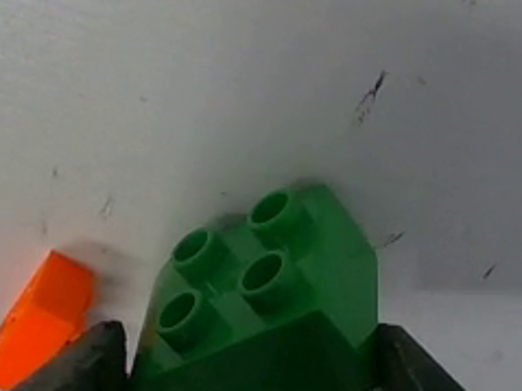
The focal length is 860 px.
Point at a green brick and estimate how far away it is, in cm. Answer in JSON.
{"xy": [256, 339], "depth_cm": 13.0}
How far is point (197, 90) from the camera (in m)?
0.14
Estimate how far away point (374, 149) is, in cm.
14.3
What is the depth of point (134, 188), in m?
0.15
